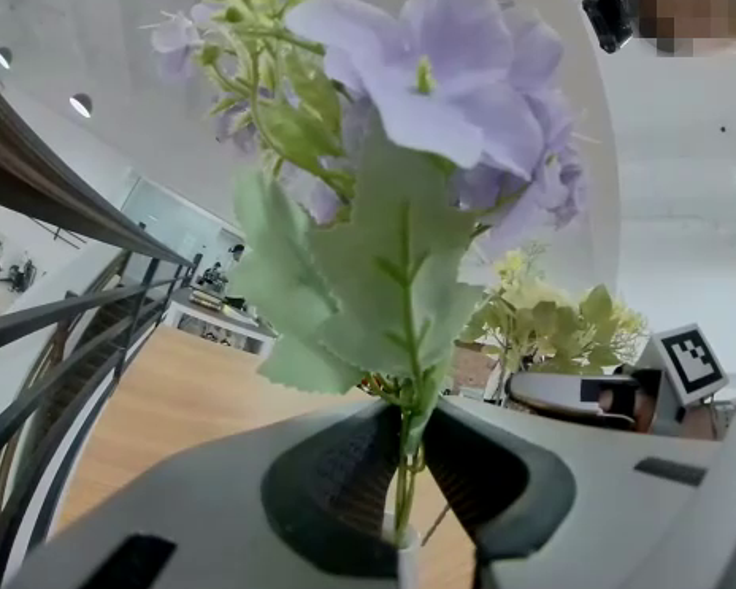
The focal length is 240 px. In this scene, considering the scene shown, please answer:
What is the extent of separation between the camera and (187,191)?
14.464 feet

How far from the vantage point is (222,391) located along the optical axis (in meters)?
0.488

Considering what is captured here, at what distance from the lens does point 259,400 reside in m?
0.523

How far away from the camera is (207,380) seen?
0.503 metres

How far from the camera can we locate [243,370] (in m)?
0.687

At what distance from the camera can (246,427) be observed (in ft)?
1.259

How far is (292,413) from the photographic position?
528mm

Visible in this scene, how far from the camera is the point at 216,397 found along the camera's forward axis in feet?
1.457

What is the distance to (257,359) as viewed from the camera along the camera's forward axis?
0.879m
